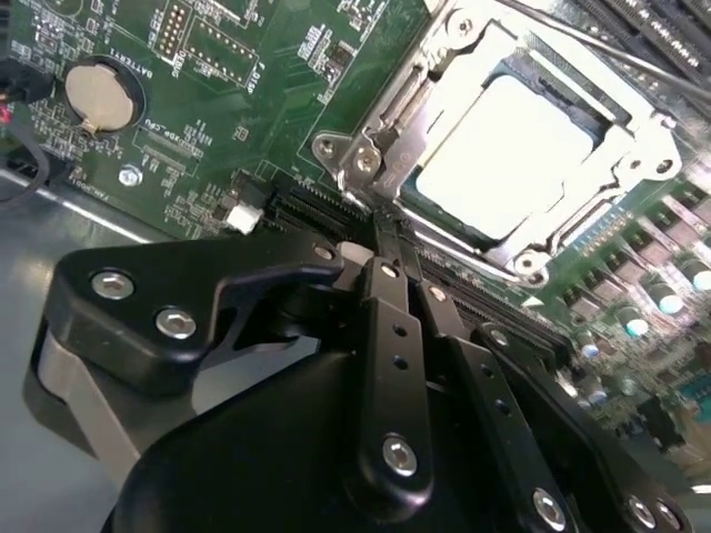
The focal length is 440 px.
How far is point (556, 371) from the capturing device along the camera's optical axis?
0.18 meters

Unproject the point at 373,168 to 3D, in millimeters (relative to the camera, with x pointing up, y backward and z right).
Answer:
(31, -140, 6)

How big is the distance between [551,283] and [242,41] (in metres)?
0.14

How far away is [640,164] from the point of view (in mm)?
137

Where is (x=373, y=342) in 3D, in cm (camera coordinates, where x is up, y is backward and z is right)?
(-1.5, -8.4, 0.4)

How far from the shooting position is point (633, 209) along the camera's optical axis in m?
0.15

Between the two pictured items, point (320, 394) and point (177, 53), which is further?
point (177, 53)

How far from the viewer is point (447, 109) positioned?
12.9 cm

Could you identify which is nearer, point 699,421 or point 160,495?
point 160,495

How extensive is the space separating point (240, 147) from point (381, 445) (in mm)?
112

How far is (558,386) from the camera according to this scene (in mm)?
105

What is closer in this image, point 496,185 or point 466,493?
point 466,493

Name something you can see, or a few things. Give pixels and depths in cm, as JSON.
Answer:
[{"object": "green motherboard", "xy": [256, 78], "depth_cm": 13.2}]

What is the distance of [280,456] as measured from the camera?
62mm

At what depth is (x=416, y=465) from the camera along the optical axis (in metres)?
0.06

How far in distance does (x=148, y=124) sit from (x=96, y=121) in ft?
0.05

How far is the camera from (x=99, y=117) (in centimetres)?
13.5

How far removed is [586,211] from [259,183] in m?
0.11
